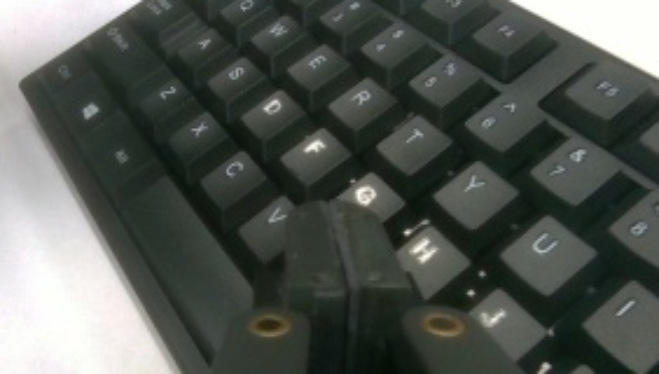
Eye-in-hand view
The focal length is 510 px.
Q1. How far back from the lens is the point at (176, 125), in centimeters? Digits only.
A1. 14.1

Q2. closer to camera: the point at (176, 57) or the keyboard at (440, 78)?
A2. keyboard at (440, 78)

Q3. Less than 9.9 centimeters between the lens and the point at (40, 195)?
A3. nope

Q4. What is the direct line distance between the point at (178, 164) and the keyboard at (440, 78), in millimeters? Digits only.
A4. 72

